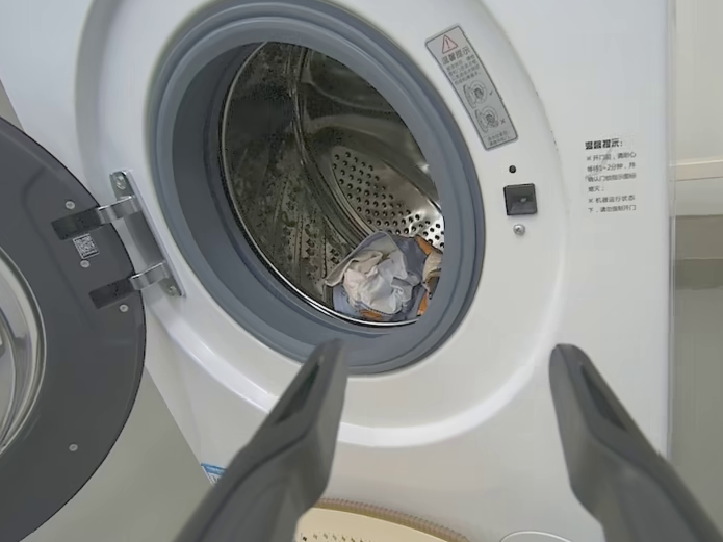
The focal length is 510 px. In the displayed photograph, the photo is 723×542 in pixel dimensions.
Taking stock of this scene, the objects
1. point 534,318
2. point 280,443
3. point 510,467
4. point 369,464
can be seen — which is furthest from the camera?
point 369,464

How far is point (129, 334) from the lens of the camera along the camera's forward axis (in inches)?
21.11

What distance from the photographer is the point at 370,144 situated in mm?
708

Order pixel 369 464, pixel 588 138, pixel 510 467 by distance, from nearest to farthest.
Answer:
pixel 588 138, pixel 510 467, pixel 369 464

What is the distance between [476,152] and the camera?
1.111 ft

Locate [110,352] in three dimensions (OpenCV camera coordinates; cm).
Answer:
(-24.2, 8.0, 52.9)

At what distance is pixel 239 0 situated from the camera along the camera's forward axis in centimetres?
37.5

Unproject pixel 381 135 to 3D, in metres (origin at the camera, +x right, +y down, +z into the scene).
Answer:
(0.029, -0.182, 0.690)

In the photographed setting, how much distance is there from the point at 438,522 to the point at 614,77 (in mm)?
439

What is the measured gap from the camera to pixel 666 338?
12.24 inches

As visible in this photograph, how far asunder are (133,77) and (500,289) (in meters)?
0.356

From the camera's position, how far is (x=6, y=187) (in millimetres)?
455

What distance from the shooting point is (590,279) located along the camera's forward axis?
319 mm

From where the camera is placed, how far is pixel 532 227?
343 mm

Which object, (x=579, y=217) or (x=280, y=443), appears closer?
(x=280, y=443)

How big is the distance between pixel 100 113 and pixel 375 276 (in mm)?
300

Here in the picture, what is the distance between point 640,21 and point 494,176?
0.416 ft

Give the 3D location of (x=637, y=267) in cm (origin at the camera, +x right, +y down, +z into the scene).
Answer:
(17.4, -0.2, 30.0)

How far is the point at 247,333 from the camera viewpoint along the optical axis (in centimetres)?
54.8

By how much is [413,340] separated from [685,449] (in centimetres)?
46.5

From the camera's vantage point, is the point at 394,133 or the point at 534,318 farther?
the point at 394,133

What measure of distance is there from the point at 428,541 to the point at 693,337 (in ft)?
2.139

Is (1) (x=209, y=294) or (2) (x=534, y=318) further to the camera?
(1) (x=209, y=294)
